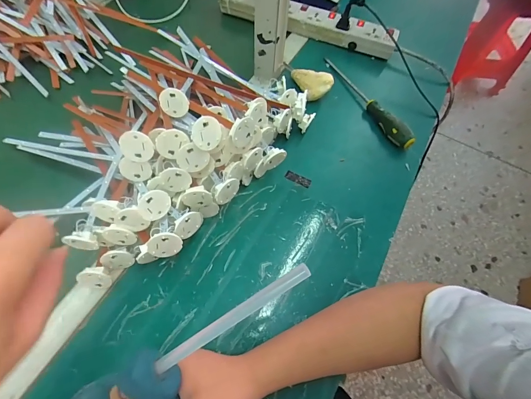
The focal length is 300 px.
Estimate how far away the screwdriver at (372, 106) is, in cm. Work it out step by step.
Opposite edges: (324, 58), (411, 146)
Physical size across the view ≈ 22.9 cm
Size in the image = √((411 − 324)² + (146 − 58)²) = 124 px
Depth = focal length × physical size / size in the image = 300 × 22.9 / 124 = 55.4 cm
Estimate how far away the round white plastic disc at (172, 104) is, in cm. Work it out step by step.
Opposite edges: (159, 102), (189, 102)
Physical size across the view ≈ 4.1 cm
Size in the image = 189 − 159 = 30 px
Depth = focal length × physical size / size in the image = 300 × 4.1 / 30 = 41.0 cm
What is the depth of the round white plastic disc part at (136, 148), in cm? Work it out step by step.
Opposite edges: (119, 145), (154, 145)
Physical size across the view ≈ 4.2 cm
Size in the image = 154 − 119 = 35 px
Depth = focal length × physical size / size in the image = 300 × 4.2 / 35 = 36.0 cm
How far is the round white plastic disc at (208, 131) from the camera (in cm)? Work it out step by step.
Opposite edges: (206, 115), (206, 151)
Physical size across the view ≈ 4.1 cm
Size in the image = 151 − 115 = 36 px
Depth = focal length × physical size / size in the image = 300 × 4.1 / 36 = 34.2 cm
